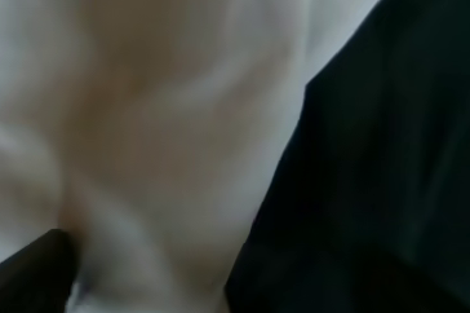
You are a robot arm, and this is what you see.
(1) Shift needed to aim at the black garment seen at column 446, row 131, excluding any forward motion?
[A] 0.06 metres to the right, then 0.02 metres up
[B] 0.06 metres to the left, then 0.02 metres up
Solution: A
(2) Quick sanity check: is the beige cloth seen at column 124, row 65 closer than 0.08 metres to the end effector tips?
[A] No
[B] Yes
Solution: B
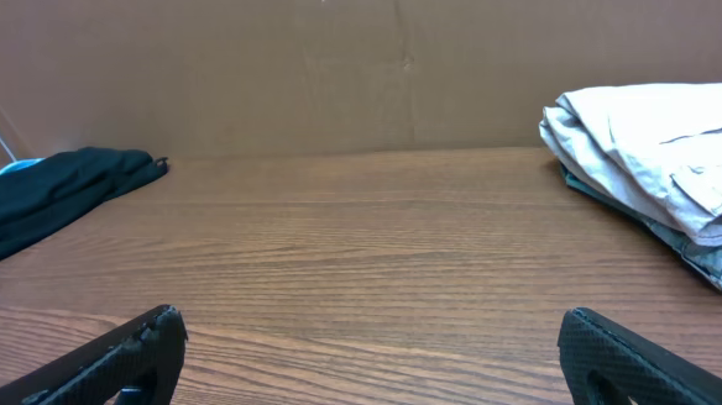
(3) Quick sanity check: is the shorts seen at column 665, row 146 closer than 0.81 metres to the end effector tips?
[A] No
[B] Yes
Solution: B
